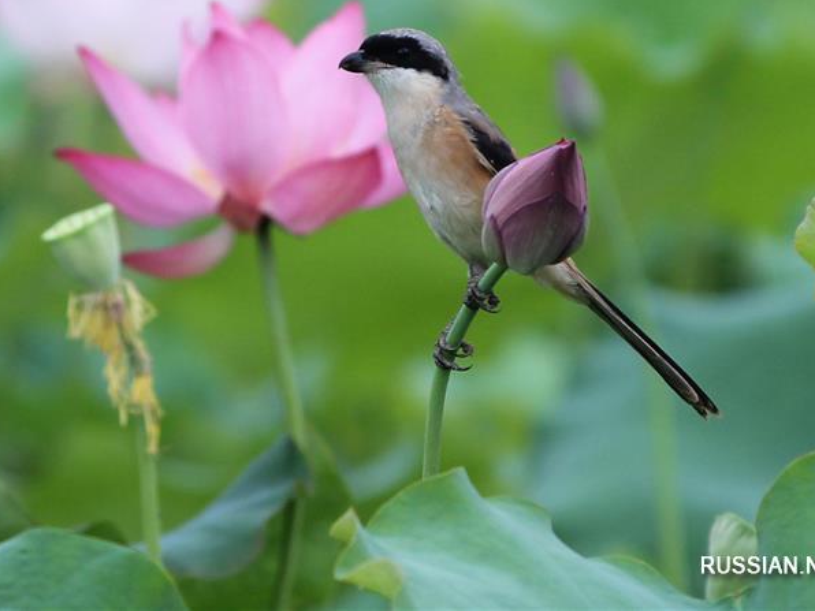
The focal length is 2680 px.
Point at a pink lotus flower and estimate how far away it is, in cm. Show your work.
Pixel: (244, 140)
Edge pixels: (90, 183), (378, 101)
Apparent size = √((378 - 90)² + (183 - 101)²) = 299 px
Actual size ≈ 13.7 cm
Depth = focal length · actual size / apparent size = 2680 · 13.7 / 299 = 122.8 cm
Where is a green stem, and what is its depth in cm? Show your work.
Pixel: (655, 388)
Edge pixels: (602, 146), (684, 581)
Apparent size = √((684 - 602)² + (581 - 146)²) = 443 px
Actual size ≈ 24.2 cm
Depth = focal length · actual size / apparent size = 2680 · 24.2 / 443 = 146.4 cm
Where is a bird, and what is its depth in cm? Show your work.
Pixel: (462, 177)
Edge pixels: (361, 43), (700, 414)
Apparent size = √((700 - 361)² + (414 - 43)²) = 503 px
Actual size ≈ 21.4 cm
Depth = focal length · actual size / apparent size = 2680 · 21.4 / 503 = 114.0 cm
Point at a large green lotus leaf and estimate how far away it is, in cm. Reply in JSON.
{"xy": [713, 454], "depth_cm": 162.0}
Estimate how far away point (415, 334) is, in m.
1.95
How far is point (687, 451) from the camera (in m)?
1.63
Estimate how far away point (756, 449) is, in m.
1.61
